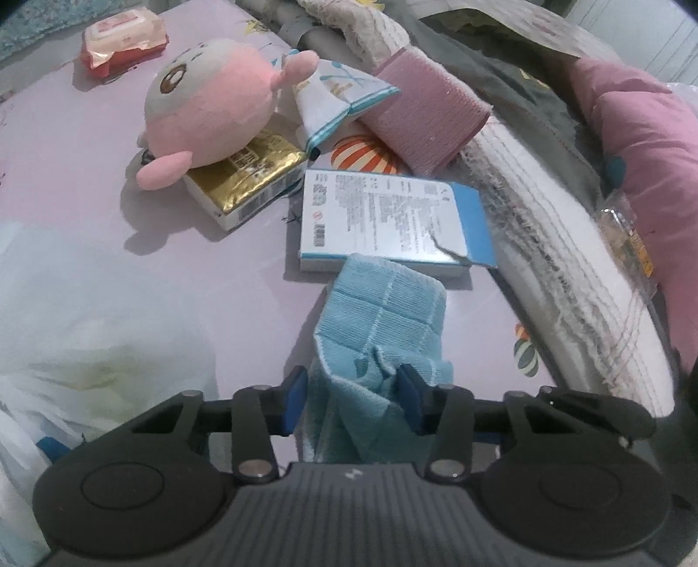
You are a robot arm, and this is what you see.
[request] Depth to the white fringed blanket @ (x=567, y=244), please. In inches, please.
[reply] 8.7 inches
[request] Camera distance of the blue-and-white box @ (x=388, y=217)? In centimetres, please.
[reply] 20.3 centimetres
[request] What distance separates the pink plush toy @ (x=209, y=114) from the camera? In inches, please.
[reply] 5.6 inches
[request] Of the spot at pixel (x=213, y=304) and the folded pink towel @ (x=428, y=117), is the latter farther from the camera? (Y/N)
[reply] Y
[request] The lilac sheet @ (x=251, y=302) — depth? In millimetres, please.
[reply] 190 millimetres
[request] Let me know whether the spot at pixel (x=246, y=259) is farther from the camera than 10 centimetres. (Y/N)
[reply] Y
